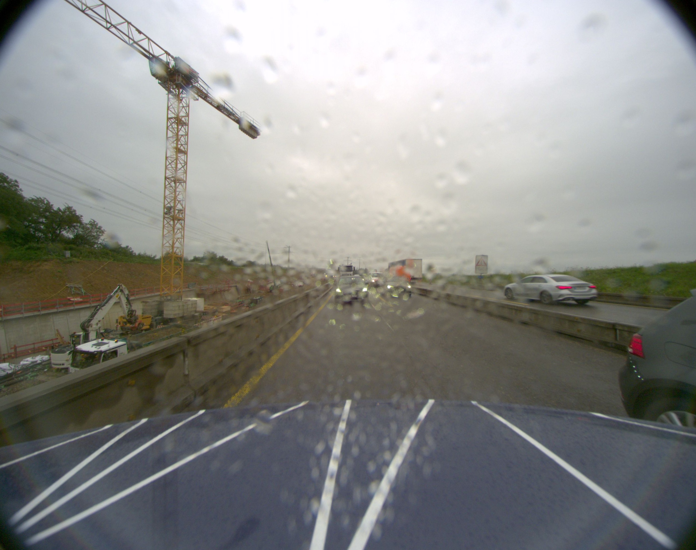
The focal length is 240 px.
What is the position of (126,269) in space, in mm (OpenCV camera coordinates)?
(-42403, -1543, 46568)

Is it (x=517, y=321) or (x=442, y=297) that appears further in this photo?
(x=442, y=297)

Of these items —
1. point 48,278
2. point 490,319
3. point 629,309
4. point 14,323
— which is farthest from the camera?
point 48,278

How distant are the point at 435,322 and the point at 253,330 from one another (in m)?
5.97

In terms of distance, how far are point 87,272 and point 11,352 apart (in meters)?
19.2

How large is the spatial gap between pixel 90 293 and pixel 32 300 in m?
6.54

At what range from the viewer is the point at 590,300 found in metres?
9.45

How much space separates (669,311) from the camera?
197 cm

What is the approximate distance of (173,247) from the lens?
32296mm

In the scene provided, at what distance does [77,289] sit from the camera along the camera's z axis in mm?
34231

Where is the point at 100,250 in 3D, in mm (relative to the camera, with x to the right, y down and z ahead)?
(-47045, -5143, 46137)

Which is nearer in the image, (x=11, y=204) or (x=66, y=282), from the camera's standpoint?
(x=66, y=282)

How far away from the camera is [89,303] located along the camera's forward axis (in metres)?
31.3

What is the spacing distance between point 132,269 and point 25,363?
107 feet

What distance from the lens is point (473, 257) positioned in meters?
26.8

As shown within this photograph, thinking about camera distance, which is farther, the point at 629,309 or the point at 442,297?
the point at 442,297

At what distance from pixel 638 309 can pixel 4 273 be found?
201 ft

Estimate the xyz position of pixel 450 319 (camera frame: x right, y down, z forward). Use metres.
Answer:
(3.72, 1.51, 8.95)

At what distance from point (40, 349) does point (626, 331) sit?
42895 millimetres

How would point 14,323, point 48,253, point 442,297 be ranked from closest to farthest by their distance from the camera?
point 442,297 → point 14,323 → point 48,253

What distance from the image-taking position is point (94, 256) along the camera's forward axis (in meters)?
44.4

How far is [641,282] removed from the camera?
16.7 meters

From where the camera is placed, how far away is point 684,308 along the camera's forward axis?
6.20 feet
